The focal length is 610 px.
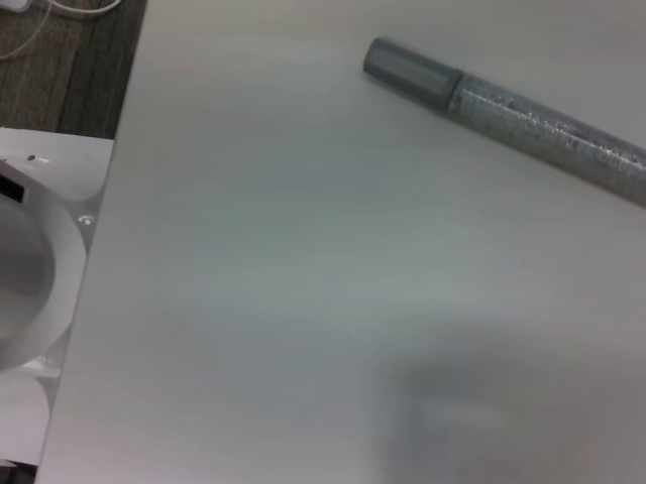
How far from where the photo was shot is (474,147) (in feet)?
0.691

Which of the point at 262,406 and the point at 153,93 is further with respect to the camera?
the point at 153,93

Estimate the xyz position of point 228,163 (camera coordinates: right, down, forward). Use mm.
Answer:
(-36, -28, 216)

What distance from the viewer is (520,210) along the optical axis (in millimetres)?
205

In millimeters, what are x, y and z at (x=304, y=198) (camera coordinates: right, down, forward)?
(-9, -16, 211)

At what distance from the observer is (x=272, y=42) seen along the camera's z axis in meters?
0.225

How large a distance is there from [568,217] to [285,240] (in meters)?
0.095

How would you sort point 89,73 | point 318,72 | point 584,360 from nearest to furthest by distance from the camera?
point 584,360 → point 318,72 → point 89,73

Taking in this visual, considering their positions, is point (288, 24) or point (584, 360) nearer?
point (584, 360)

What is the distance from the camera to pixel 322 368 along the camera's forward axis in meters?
0.199

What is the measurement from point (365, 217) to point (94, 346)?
10.1 cm

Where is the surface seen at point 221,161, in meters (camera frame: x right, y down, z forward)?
(-0.038, -0.029, 0.217)

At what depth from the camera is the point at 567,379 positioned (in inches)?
7.57

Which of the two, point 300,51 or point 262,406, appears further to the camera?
point 300,51

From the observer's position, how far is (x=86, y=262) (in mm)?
213

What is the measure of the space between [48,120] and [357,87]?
108.2 cm

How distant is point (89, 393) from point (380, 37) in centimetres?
15.9

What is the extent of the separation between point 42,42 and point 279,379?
3.933 feet

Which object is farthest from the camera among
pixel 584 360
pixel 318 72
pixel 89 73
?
pixel 89 73

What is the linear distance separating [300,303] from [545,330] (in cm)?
7.9

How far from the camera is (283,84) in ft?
0.726

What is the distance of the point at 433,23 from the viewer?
0.222 metres

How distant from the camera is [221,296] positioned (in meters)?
0.206
